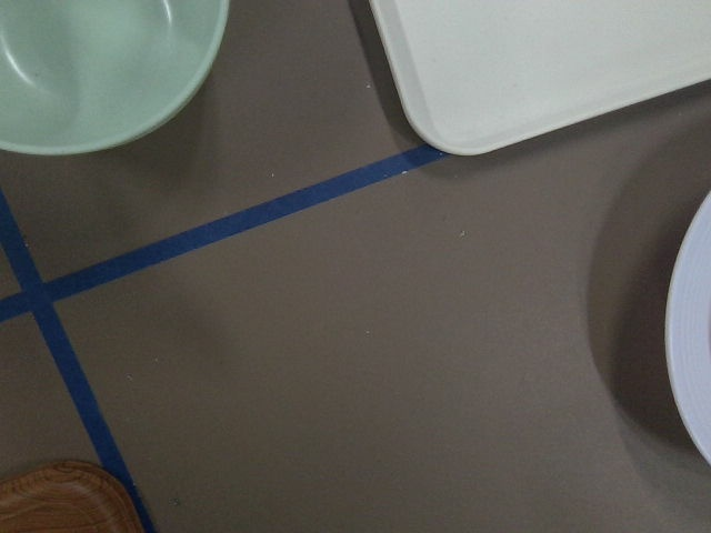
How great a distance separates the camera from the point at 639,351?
287 mm

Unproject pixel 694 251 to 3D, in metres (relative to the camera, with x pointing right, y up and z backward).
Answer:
(0.166, 0.008, -0.251)

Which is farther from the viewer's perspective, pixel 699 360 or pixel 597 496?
pixel 597 496

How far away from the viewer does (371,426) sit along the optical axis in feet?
0.887

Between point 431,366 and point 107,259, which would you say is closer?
point 107,259

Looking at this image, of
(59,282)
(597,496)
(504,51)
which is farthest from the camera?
(597,496)

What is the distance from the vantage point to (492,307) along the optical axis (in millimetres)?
275

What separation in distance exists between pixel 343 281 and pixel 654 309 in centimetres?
17.5

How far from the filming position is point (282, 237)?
0.841 ft

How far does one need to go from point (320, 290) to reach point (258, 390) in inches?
2.34

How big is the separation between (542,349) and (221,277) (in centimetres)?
17.4

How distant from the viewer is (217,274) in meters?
0.253

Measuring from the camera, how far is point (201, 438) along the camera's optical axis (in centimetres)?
25.8

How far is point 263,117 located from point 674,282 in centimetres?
21.6

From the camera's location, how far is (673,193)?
0.934 feet

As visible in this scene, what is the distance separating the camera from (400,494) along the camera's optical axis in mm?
276

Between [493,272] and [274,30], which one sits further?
[493,272]

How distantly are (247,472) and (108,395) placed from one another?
7.8cm

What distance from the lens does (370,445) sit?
271mm

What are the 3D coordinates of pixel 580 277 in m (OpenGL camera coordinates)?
(0.122, -0.005, -0.280)

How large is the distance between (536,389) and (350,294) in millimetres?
115

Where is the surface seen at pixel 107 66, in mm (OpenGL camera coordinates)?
(-110, 90, -228)

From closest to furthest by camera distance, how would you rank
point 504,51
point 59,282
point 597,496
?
point 59,282
point 504,51
point 597,496
